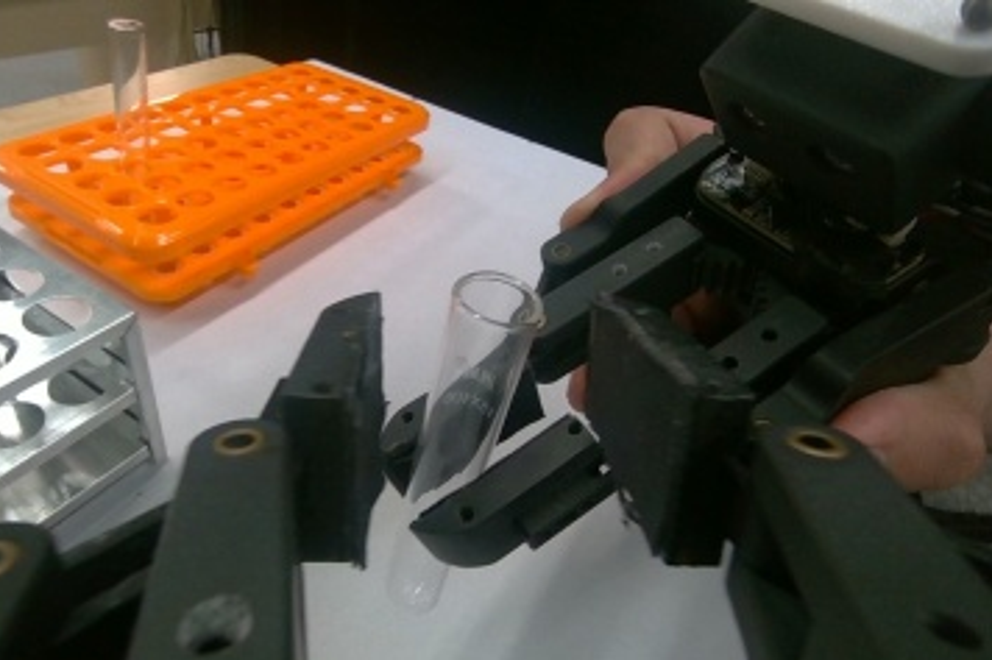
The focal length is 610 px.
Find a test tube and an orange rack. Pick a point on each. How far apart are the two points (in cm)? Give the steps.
Test tube: pixel (477, 343), depth ≈ 10.1 cm
Orange rack: pixel (277, 143), depth ≈ 35.0 cm
Difference in the image plane ≈ 14.7 cm
Depth difference = 35.0 − 10.1 = 24.9 cm
Straight-line distance = √(difference in the image plane² + depth difference²) = √(14.7² + 24.9²) = 28.9 cm
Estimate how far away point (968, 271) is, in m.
0.112
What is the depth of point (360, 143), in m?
0.367
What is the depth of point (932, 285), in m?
0.113
